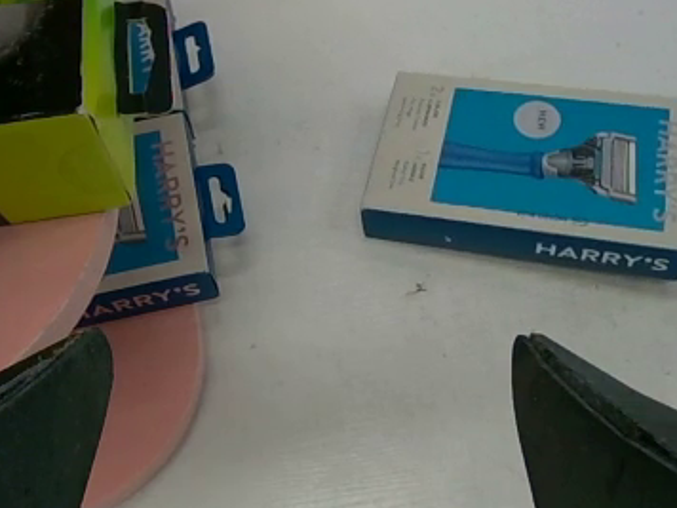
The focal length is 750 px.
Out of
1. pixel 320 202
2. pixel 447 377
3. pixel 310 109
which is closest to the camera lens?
pixel 447 377

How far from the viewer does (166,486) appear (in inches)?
16.15

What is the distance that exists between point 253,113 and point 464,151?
0.156 metres

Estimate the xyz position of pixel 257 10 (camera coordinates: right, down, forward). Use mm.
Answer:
(-62, -188, 577)

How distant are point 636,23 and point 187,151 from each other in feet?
1.156

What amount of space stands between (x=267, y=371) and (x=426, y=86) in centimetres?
21.5

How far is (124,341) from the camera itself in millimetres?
423

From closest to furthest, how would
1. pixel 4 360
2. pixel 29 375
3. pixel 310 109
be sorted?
pixel 29 375 < pixel 4 360 < pixel 310 109

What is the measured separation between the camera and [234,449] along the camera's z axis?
0.419 meters

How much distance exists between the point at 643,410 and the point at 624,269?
37.4cm

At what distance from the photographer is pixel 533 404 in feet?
0.440

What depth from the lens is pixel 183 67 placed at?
19.29 inches

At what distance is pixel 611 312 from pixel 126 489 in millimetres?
296

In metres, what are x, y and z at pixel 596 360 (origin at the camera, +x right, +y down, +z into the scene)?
(0.151, 0.062, 0.437)

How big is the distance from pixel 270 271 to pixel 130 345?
0.324 feet

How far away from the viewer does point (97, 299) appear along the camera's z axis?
402mm

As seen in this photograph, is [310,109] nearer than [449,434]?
No

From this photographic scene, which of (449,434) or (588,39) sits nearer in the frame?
(449,434)

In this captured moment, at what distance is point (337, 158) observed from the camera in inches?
20.07

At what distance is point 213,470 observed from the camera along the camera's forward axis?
414 millimetres

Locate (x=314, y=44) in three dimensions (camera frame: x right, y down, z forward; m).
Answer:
(-0.018, -0.156, 0.559)

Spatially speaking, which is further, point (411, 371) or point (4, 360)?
point (411, 371)

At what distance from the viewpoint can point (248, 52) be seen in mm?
557
